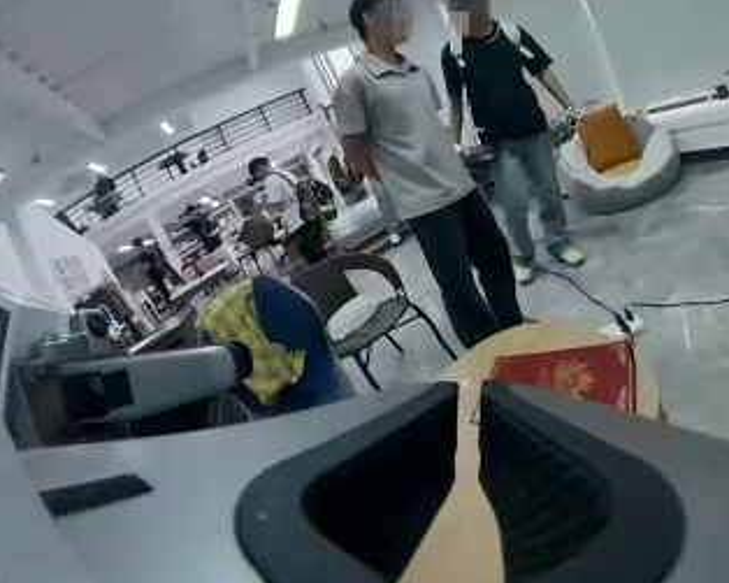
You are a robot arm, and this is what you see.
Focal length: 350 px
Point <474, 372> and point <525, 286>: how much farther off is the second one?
about 1.00 metres
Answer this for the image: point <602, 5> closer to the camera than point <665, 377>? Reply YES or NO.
NO
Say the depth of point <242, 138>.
about 4.47 metres
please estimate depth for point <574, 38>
about 2.08 metres
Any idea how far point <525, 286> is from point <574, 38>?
about 2.27 metres
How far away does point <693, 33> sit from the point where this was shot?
about 1.22 metres
